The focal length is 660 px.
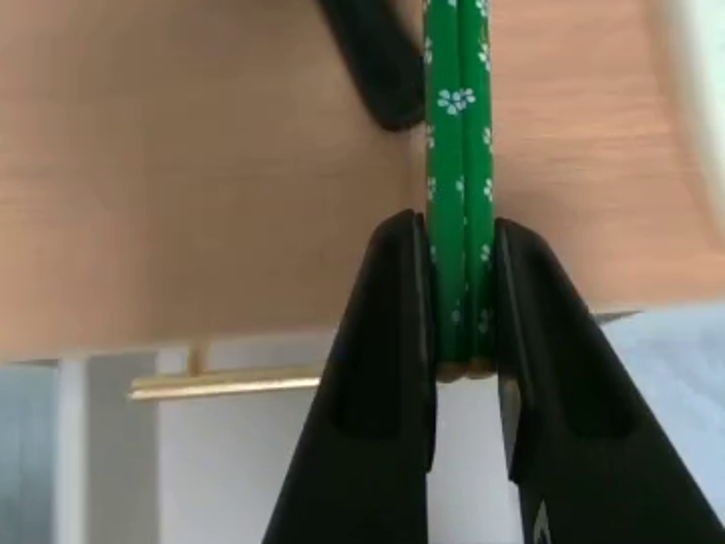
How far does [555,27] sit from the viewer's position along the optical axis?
0.213 m

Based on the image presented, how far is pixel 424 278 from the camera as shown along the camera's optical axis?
0.110 meters

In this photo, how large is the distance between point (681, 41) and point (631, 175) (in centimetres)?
4.8

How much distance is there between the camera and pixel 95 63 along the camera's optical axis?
0.212 metres

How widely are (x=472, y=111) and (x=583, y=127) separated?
0.326 ft

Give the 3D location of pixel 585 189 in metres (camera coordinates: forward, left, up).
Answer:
(0.203, -0.071, 0.026)

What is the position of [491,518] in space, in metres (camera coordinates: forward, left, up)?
(0.554, -0.110, -0.209)

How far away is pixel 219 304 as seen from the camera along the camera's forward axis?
197 mm

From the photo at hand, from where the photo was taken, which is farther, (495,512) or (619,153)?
(495,512)

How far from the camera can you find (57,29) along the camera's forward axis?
0.211 metres

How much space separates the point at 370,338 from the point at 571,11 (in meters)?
0.167

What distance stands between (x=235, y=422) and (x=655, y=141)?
463 millimetres

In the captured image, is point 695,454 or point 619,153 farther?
point 695,454

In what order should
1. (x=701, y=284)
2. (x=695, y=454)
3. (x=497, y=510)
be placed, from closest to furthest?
1. (x=701, y=284)
2. (x=497, y=510)
3. (x=695, y=454)

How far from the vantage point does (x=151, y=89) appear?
0.691ft

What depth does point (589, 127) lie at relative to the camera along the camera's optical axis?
20.6cm

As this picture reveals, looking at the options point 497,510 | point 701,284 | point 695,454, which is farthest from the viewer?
point 695,454

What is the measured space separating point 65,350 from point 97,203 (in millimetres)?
44

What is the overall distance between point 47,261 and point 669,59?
0.205m

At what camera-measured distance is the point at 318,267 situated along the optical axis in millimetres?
199

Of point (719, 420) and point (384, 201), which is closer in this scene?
point (384, 201)

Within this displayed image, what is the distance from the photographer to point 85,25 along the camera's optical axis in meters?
0.213

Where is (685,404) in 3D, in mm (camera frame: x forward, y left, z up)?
(928, -472, -194)
